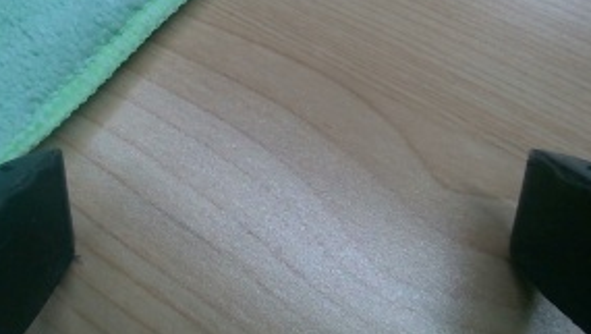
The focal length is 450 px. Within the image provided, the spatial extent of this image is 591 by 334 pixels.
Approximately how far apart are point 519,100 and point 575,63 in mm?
21

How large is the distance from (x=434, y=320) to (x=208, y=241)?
49 mm

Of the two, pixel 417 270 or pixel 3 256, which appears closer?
pixel 3 256

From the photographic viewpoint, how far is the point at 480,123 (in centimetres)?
11.5

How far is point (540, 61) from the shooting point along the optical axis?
0.12 m

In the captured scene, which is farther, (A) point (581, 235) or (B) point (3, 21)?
(B) point (3, 21)

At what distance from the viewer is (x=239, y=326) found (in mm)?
92

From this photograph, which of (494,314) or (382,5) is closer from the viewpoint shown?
(494,314)

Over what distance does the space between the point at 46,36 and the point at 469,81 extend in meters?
0.11

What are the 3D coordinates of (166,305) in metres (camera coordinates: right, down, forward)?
(-0.026, 0.028, 0.092)

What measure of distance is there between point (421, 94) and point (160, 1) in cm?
7.4

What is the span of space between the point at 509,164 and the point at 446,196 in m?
0.02

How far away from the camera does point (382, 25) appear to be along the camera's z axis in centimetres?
12.4

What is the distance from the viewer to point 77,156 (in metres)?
0.10

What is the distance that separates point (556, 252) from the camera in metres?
0.08

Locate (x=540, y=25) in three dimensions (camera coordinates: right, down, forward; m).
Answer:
(0.067, -0.039, 0.128)

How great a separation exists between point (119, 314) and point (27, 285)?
0.085ft

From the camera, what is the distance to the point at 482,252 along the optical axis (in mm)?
102

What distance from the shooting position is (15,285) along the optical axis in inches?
2.55

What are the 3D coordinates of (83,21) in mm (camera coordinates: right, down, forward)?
(-56, -38, 112)

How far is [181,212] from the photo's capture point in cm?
9.9

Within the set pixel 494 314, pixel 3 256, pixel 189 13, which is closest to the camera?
pixel 3 256

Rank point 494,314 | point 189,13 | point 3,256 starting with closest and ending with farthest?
point 3,256 → point 494,314 → point 189,13
